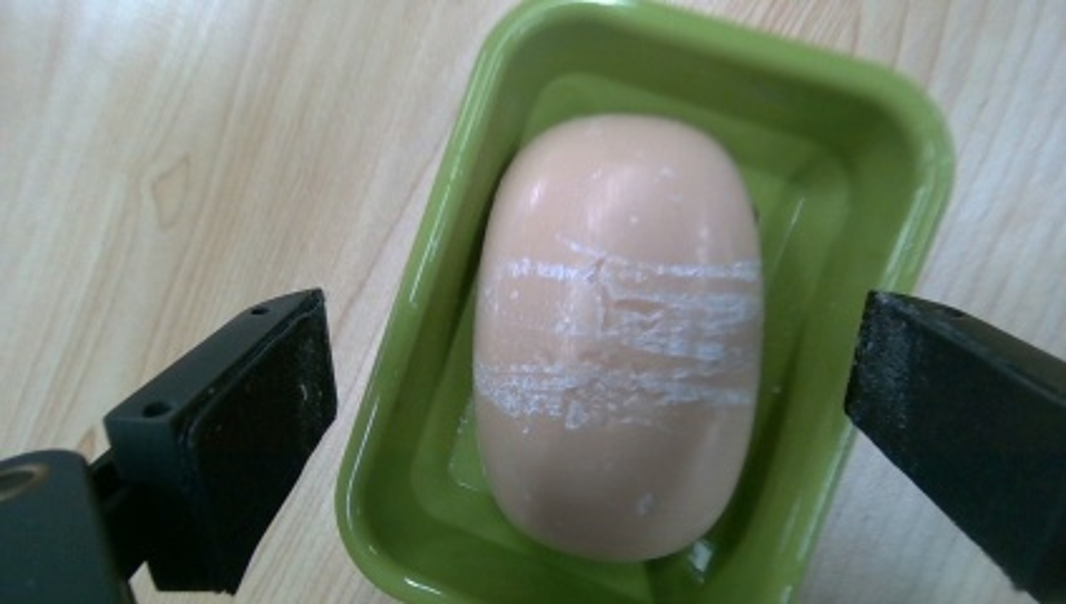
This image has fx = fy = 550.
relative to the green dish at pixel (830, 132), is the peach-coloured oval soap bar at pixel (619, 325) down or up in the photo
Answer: Down
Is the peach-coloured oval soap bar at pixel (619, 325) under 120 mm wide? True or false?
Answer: True
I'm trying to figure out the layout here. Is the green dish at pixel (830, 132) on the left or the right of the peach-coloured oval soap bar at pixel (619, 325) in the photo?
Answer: Right
